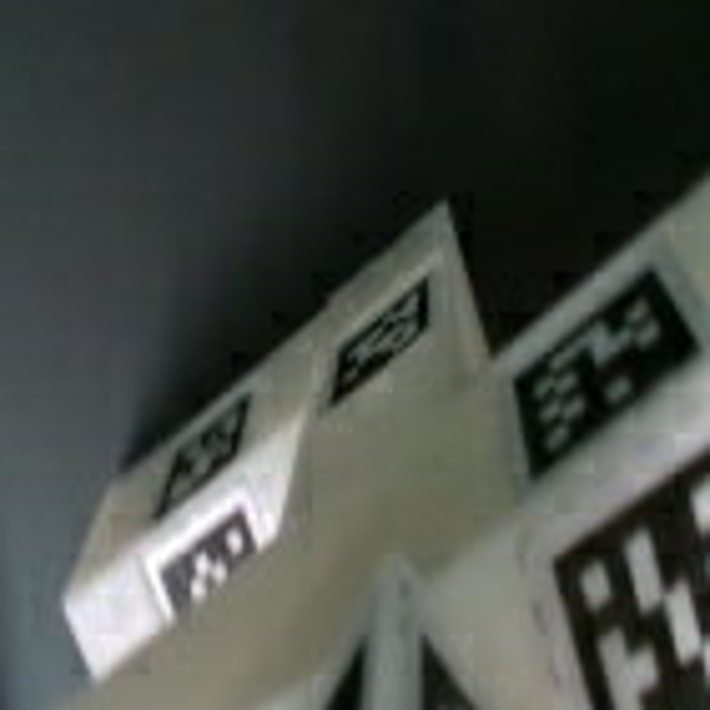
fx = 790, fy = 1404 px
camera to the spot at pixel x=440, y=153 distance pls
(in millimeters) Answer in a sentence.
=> From where the picture was taken, the spot at pixel x=440, y=153 is about 175 millimetres away.
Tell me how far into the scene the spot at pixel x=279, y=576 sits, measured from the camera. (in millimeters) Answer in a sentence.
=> The estimated depth of the spot at pixel x=279, y=576 from the camera is 105 millimetres.
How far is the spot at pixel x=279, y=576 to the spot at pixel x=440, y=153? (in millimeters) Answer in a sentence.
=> The actual distance between the spot at pixel x=279, y=576 and the spot at pixel x=440, y=153 is close to 86 millimetres.
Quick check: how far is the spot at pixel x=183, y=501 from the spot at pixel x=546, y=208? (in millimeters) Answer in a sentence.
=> The actual distance between the spot at pixel x=183, y=501 and the spot at pixel x=546, y=208 is close to 86 millimetres.
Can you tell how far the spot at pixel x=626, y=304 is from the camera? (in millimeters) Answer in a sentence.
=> The depth at the spot at pixel x=626, y=304 is 96 millimetres.
